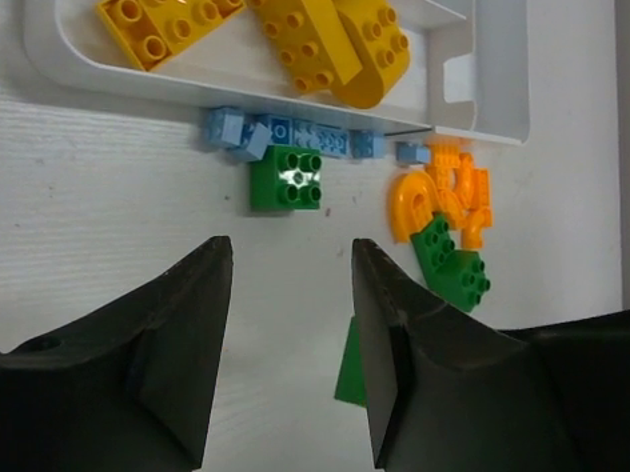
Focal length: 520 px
[request] In a frame centered on the yellow lego at column 158, row 16 with image x pointing right, is the x coordinate of the green lego at column 284, row 178 negative or positive?
(1) negative
(2) positive
[reply] 2
[request] Would shifting the gripper to the left, as the camera sees it, shrink its sideways misalignment with the yellow lego at column 158, row 16?
(1) yes
(2) no
[reply] 1
